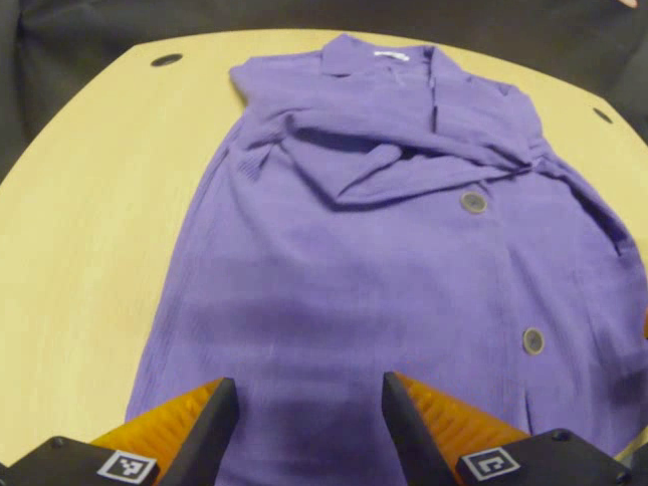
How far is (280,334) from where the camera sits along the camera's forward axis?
0.612 feet

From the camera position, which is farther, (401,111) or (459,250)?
(401,111)

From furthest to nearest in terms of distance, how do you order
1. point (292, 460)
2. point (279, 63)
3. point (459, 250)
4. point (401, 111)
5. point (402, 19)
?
point (402, 19) → point (279, 63) → point (401, 111) → point (459, 250) → point (292, 460)

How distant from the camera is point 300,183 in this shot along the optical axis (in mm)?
254

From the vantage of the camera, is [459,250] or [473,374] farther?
[459,250]

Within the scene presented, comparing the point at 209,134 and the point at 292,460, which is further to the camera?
the point at 209,134

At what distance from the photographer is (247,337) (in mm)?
184

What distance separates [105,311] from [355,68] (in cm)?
42.1

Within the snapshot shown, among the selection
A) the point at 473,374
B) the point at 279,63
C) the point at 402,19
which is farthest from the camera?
the point at 402,19

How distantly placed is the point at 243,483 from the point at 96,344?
5.78 inches

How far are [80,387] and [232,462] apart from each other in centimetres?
12.5

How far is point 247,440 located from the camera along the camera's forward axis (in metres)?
0.147

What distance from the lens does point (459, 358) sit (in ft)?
0.596

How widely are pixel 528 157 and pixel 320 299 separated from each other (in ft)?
0.857

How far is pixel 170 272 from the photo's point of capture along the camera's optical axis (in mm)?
207

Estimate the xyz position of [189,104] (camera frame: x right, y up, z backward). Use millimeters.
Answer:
(-166, 199, -344)

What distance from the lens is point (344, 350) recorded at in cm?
18.3

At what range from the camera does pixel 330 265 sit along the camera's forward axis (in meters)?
0.214

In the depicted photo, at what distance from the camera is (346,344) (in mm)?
185

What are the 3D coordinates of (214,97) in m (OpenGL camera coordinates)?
(-0.136, 0.210, -0.353)

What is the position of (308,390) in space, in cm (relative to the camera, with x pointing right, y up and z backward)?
(-0.8, -9.6, -16.8)

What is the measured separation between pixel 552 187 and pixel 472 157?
110 millimetres

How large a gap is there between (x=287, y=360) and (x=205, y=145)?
246mm
